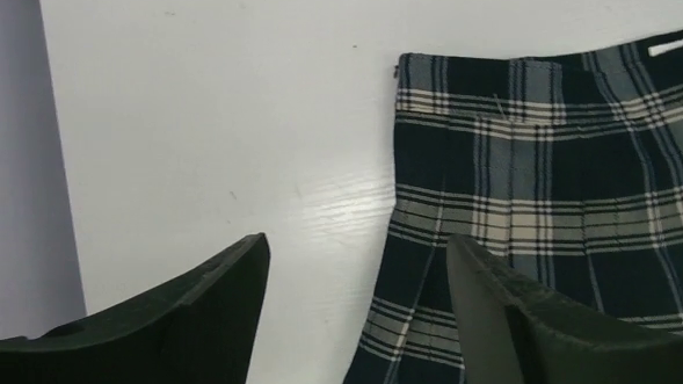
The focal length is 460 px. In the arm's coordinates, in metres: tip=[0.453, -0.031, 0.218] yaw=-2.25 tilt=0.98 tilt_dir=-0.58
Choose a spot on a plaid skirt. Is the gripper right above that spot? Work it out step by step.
Plaid skirt: pixel (591, 166)
Spot straight below the gripper: (403, 235)
Gap right in the picture ~ 0.134 m
Gap up in the picture ~ 0.048 m
Picture right, in the arm's axes = (cos(yaw), sin(yaw)) = (cos(-2.25), sin(-2.25)) = (-0.628, -0.778)
Picture up, in the arm's axes = (-sin(yaw), cos(yaw)) = (0.778, -0.628)
Move = gap right * picture right + gap up * picture up = 0.134 * (-0.628, -0.778) + 0.048 * (0.778, -0.628) = (-0.047, -0.134) m
Goal = tip + move = (0.453, -0.031) + (-0.047, -0.134) = (0.406, -0.165) m
Distance to move = sqrt((-0.047)**2 + (-0.134)**2) = 0.142 m
Lined up (within 0.02 m)? 0.142 >= 0.02, so no
